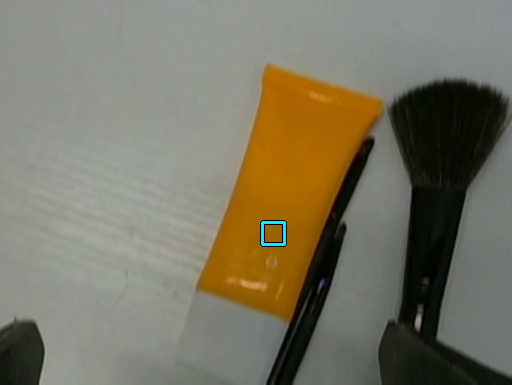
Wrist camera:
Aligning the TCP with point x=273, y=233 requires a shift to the right.
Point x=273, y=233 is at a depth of twenty-one centimetres.
